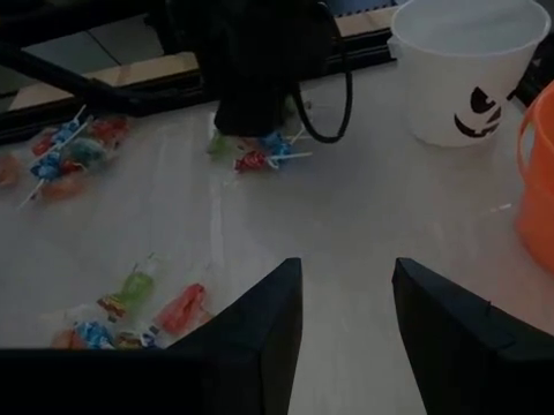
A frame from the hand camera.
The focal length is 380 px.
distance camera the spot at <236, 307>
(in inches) 2.9
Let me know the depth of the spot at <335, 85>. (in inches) 20.6
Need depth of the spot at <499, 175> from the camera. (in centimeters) 36.3
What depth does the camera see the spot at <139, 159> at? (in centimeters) 49.3
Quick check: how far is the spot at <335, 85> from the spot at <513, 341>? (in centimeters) 50.7
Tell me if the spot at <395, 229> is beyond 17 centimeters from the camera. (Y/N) Y
